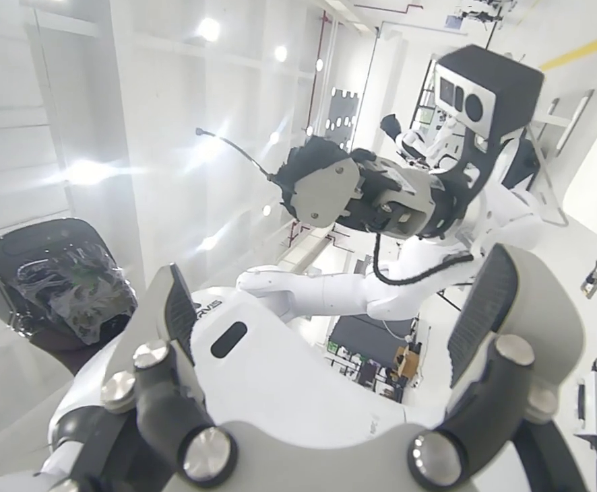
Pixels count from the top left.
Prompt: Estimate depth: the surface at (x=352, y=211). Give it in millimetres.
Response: 216 mm

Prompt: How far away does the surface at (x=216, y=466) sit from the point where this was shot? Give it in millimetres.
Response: 56 mm

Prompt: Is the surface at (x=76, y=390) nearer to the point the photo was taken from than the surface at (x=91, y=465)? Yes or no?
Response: no

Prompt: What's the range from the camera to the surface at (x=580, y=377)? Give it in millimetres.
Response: 1210 mm

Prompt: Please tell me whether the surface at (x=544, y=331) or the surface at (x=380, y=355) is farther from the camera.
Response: the surface at (x=380, y=355)

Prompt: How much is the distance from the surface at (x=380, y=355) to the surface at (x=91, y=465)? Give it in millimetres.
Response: 4997 mm

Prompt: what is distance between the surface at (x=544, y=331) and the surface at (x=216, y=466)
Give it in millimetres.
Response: 82 mm

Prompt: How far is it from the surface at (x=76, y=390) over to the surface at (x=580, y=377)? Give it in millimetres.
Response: 1758 mm

